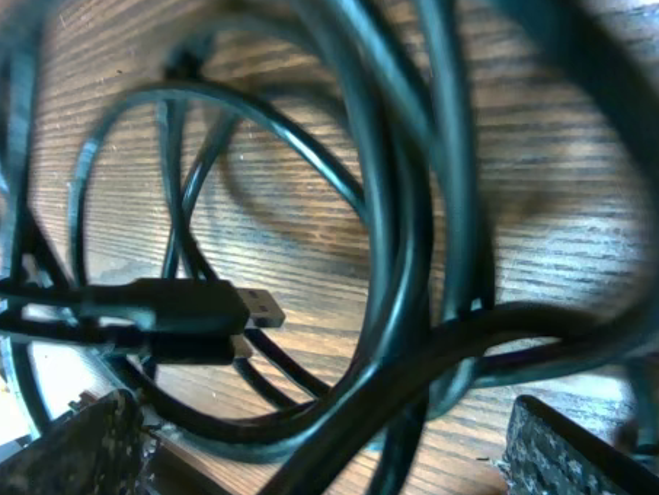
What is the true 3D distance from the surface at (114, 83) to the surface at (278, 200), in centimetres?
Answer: The distance from the surface at (114, 83) to the surface at (278, 200) is 7.2 centimetres.
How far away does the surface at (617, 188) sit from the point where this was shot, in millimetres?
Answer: From where the picture was taken, the surface at (617, 188) is about 74 millimetres away.
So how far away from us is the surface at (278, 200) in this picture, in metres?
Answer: Along the camera's viewing axis, the surface at (278, 200) is 0.130 metres out.
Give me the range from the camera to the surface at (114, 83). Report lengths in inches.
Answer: In this image, the depth of the surface at (114, 83) is roughly 6.0 inches.
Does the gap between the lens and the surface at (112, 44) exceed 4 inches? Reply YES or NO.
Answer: YES
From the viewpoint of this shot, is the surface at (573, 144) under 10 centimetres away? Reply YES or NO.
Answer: YES
